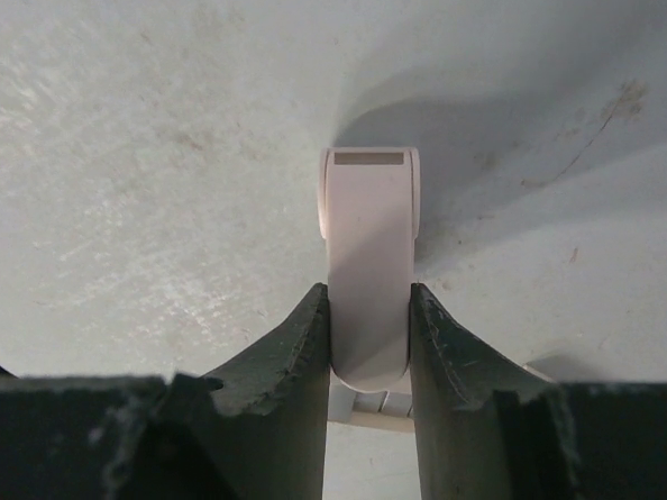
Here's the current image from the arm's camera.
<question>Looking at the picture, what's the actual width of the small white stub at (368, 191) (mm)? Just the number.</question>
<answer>21</answer>
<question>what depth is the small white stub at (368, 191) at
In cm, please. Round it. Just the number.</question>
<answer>12</answer>
